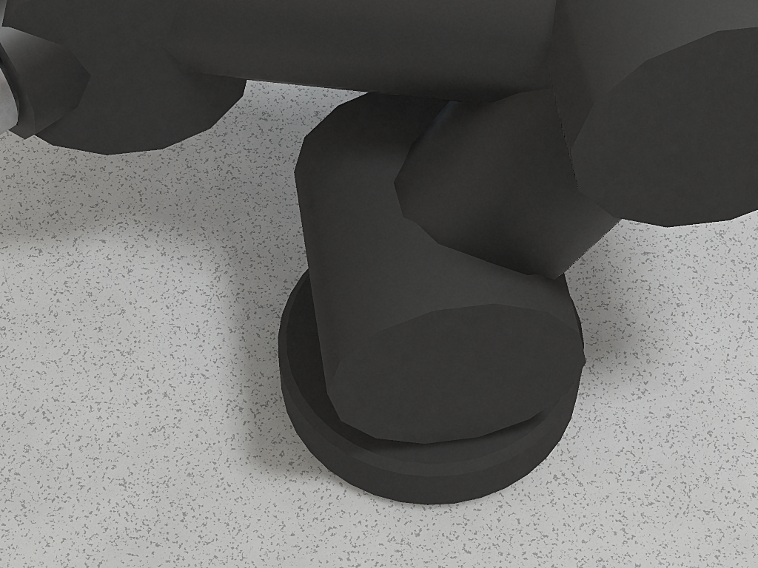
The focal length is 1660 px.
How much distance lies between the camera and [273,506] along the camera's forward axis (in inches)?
29.29

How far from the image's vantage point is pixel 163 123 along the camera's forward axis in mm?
696

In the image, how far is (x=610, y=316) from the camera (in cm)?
80.2

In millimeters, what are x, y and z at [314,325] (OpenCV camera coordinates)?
(-29, 19, 757)

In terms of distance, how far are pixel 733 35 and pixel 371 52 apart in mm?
147

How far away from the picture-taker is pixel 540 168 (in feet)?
2.00

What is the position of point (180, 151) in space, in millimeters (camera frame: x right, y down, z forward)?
(-103, -68, 859)

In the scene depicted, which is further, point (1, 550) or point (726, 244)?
point (726, 244)

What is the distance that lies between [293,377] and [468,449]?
8.5cm

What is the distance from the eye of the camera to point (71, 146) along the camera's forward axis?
700mm

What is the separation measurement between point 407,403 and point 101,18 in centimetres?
19.8

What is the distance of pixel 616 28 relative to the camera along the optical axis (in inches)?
21.39

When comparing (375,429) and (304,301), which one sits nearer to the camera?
(375,429)

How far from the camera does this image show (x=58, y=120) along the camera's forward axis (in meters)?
0.69

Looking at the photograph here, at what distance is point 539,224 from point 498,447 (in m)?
0.13

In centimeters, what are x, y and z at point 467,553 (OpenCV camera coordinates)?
(3.9, 11.9, 73.1)

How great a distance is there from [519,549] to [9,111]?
28.9 cm

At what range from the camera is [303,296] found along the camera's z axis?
0.77 meters

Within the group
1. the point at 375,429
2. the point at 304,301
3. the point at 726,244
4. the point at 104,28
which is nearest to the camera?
the point at 104,28

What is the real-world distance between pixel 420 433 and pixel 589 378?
0.11m

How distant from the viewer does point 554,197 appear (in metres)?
0.62

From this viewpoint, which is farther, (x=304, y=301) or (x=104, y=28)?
(x=304, y=301)

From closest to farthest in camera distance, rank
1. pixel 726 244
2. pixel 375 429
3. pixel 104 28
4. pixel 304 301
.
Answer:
pixel 104 28, pixel 375 429, pixel 304 301, pixel 726 244
